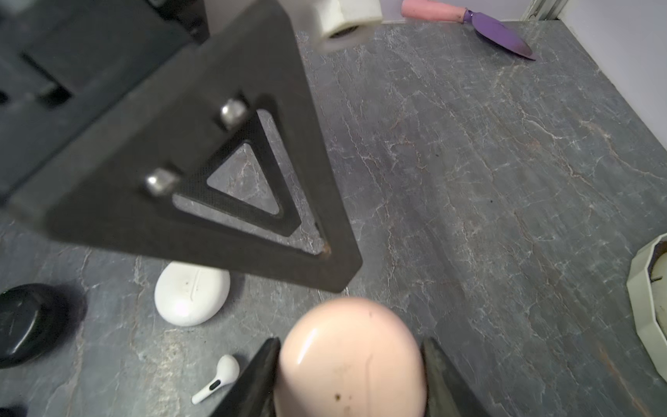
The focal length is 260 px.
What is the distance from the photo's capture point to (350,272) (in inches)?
3.69

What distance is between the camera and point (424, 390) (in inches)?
2.71

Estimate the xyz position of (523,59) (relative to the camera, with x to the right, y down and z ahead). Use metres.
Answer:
(0.262, -0.192, 0.340)

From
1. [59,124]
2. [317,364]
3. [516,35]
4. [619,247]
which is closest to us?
[59,124]

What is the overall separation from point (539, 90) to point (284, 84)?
385 millimetres

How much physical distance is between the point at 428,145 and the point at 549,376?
20.7 centimetres

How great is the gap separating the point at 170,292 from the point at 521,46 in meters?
0.473

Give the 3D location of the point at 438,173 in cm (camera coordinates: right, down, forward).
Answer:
(10.7, -3.3, 25.9)

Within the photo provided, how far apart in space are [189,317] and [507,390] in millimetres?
228

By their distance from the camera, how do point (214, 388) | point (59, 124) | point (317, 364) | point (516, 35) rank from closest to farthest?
point (59, 124)
point (317, 364)
point (214, 388)
point (516, 35)

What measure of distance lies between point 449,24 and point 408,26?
0.064 meters

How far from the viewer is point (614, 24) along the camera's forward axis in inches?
13.24

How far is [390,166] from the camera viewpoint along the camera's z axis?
26.1 cm

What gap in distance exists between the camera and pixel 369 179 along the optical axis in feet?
0.834

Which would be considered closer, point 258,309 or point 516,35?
point 258,309

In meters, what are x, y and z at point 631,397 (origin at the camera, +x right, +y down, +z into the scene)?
(0.214, 0.128, 0.177)

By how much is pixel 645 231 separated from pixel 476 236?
168 millimetres

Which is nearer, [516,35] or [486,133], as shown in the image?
[486,133]

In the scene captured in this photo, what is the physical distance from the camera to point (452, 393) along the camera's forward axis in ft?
0.211

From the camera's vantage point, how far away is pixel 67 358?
0.627 ft

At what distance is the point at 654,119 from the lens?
294 millimetres

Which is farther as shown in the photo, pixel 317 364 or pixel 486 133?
pixel 486 133

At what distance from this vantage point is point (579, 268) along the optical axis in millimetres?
217
